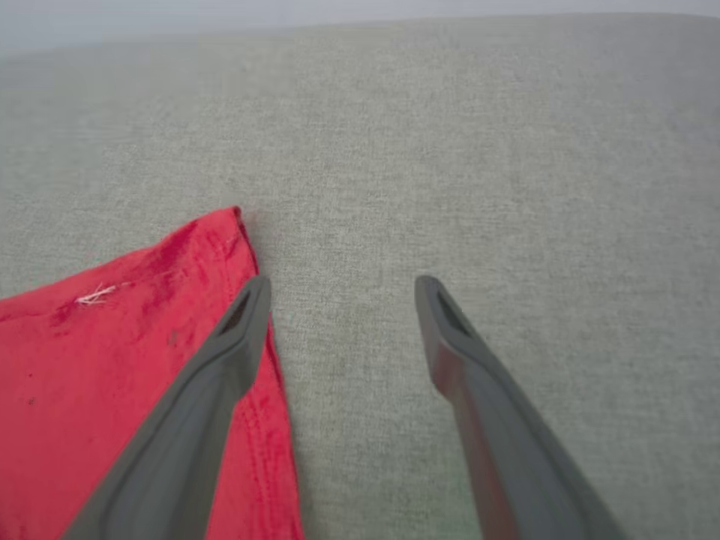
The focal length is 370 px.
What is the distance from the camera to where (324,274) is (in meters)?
0.17

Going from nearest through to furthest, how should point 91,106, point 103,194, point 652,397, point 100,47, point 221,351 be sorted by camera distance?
point 221,351 → point 652,397 → point 103,194 → point 91,106 → point 100,47

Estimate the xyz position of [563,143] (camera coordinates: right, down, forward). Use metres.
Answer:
(0.112, -0.070, 0.205)

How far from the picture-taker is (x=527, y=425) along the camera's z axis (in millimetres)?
65

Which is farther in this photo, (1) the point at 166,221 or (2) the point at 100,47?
(2) the point at 100,47

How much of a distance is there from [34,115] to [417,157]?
298mm

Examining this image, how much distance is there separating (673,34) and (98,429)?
42.1cm

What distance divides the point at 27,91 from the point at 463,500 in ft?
1.41

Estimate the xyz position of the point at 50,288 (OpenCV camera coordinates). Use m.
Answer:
(-0.162, 0.010, 0.180)

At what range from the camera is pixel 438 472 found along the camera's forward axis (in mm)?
137

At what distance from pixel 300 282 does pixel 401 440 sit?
8.1 cm

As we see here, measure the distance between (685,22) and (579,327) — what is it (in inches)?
10.69

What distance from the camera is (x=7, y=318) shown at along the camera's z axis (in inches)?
6.88

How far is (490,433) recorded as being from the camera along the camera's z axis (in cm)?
6.6

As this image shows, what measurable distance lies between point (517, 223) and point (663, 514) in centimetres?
12.5

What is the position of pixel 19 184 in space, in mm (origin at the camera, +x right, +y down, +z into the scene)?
(-225, -57, 222)

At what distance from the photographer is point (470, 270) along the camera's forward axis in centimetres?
17.2

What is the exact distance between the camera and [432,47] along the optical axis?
0.860ft

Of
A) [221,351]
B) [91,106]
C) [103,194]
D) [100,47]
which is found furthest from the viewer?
[100,47]

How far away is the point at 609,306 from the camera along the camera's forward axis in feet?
0.53

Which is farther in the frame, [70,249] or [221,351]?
[70,249]

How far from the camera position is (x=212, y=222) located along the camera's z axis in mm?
184

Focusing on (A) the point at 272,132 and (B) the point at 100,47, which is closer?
(A) the point at 272,132
